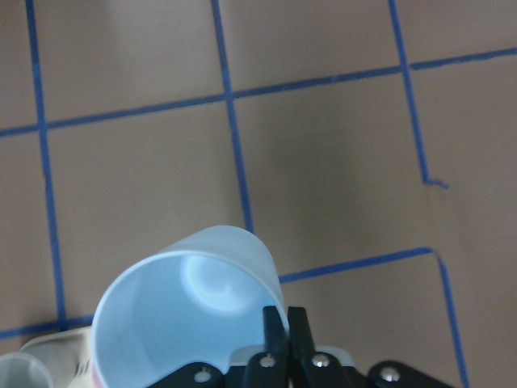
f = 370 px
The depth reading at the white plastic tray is 44.5 centimetres.
